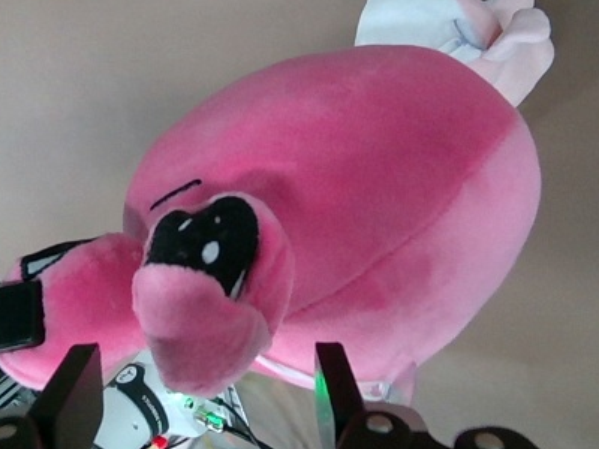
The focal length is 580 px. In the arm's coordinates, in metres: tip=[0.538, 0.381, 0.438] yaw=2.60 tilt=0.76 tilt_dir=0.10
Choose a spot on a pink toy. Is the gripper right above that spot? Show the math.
Pink toy: pixel (346, 198)
Going straight down, the gripper lands at: (221, 352)
Offset right in the picture: about 0.007 m
Offset up in the picture: about 0.024 m
Picture right, in the arm's axes = (cos(yaw), sin(yaw)) = (cos(2.60), sin(2.60)) = (-0.857, 0.516)
Picture up, in the arm's axes = (-sin(yaw), cos(yaw)) = (-0.516, -0.857)
Move = offset right * picture right + offset up * picture up = 0.007 * (-0.857, 0.516) + 0.024 * (-0.516, -0.857) = (-0.018, -0.017) m
Target = tip + move = (0.538, 0.381) + (-0.018, -0.017) = (0.520, 0.364) m
Distance to move = sqrt((-0.018)^2 + (-0.017)^2) = 0.025 m
Lined up (within 0.02 m)? 0.025 >= 0.02, so no
